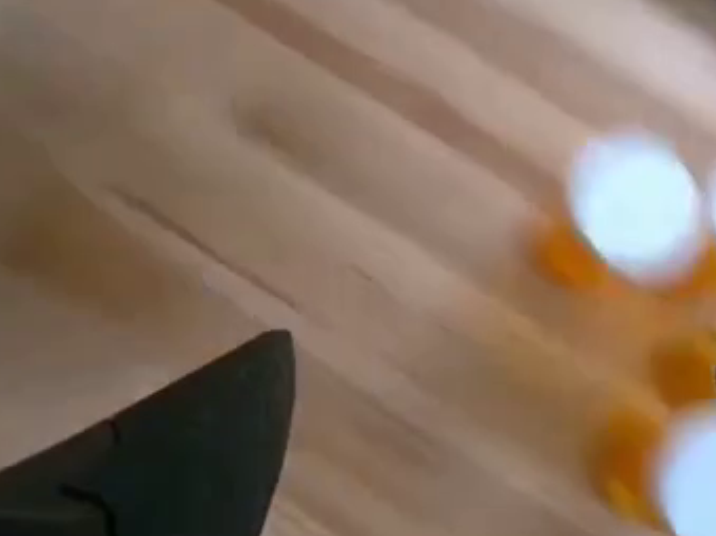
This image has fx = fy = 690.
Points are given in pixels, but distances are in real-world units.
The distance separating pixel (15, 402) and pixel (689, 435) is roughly 23 cm.
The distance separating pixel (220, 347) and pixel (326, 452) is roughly 6 cm.
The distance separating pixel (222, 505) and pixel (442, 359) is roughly 19 cm.
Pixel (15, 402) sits 26 cm from the camera.
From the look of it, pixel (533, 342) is 27 cm from the camera.
